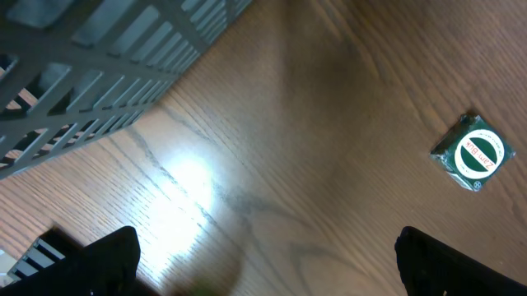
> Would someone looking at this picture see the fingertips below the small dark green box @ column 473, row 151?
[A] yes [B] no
[A]
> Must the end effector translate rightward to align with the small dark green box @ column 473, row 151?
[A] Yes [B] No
[A]
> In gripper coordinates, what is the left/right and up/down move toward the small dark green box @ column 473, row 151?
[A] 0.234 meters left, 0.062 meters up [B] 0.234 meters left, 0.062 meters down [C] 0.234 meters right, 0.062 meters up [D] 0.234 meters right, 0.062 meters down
[D]
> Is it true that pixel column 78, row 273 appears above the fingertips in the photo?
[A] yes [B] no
[B]
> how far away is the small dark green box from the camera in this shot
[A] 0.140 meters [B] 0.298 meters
[B]
